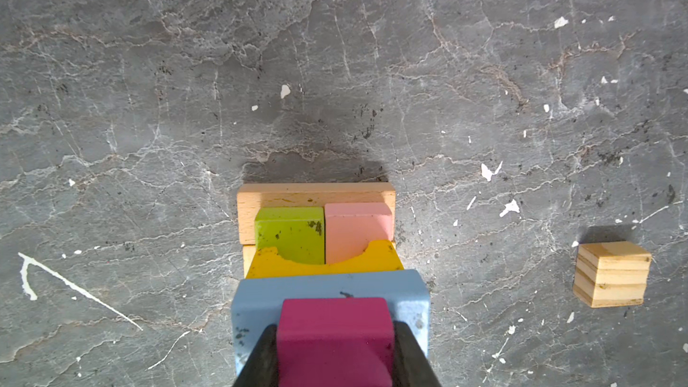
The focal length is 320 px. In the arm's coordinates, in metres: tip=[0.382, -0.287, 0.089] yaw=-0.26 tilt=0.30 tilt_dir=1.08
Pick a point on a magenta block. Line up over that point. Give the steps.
Magenta block: at (333, 370)
Where the gripper would land: (334, 348)
Offset right in the image ≈ -0.001 m
Offset up in the image ≈ 0.005 m, after correcting for the viewing angle (in raw pixels, the point is below the landing spot)
Image right, in the arm's axes = (cos(yaw), sin(yaw)) = (cos(-0.26), sin(-0.26)) = (0.966, -0.257)
Image up, in the arm's axes = (-sin(yaw), cos(yaw)) = (0.257, 0.966)
Move = offset right × image right + offset up × image up = -0.001 × (0.966, -0.257) + 0.005 × (0.257, 0.966) = (0.000, 0.005) m
Target = tip + move = (0.382, -0.287) + (0.000, 0.005) = (0.382, -0.282) m
Distance to move = √(0.000² + 0.005²) = 0.005 m
Lined up before the move (within 0.02 m)? 0.005 < 0.02, so yes
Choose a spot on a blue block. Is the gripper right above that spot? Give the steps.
Blue block: at (326, 286)
Where the gripper would land: (334, 348)
Offset right in the image ≈ -0.002 m
Offset up in the image ≈ 0.013 m
Image right, in the arm's axes = (cos(yaw), sin(yaw)) = (cos(-0.26), sin(-0.26)) = (0.966, -0.257)
Image up, in the arm's axes = (-sin(yaw), cos(yaw)) = (0.257, 0.966)
Move = offset right × image right + offset up × image up = -0.002 × (0.966, -0.257) + 0.013 × (0.257, 0.966) = (0.001, 0.013) m
Target = tip + move = (0.382, -0.287) + (0.001, 0.013) = (0.383, -0.274) m
Distance to move = √(0.001² + 0.013²) = 0.013 m
Lined up (within 0.02 m)? 0.013 < 0.02, so yes
